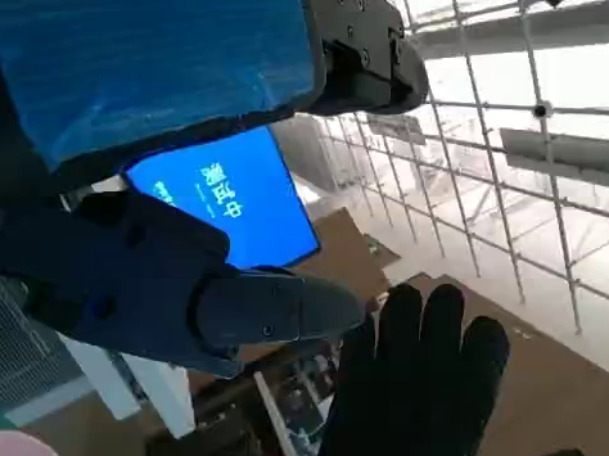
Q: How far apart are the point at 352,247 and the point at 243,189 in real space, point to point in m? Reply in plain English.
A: 2.04 m
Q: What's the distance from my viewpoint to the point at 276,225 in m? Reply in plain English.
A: The point at 276,225 sits about 1.23 m away.
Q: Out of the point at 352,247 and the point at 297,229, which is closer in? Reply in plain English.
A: The point at 297,229 is nearer.
